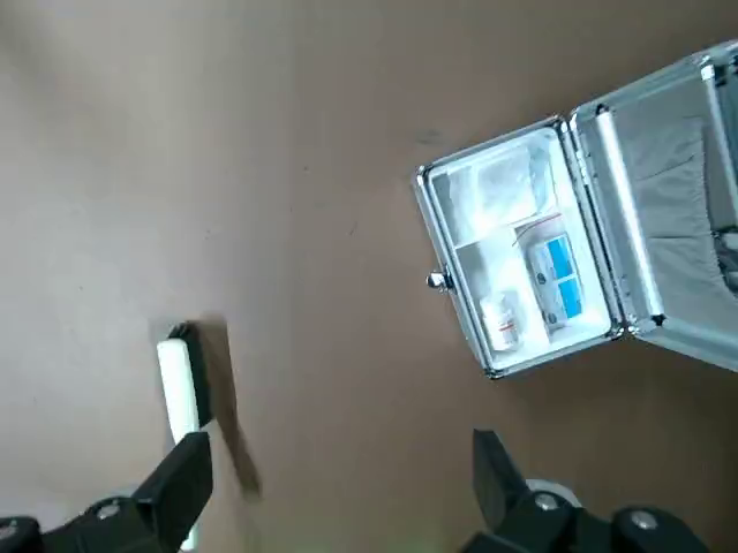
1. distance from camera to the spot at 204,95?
Looks like 566 mm.
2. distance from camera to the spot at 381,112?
Looks like 566 mm.
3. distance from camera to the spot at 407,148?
Looks like 573 mm.
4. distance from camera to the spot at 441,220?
Looks like 477 mm.
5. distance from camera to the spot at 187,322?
Looks like 618 mm.
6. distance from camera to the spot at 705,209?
Looks like 361 mm.
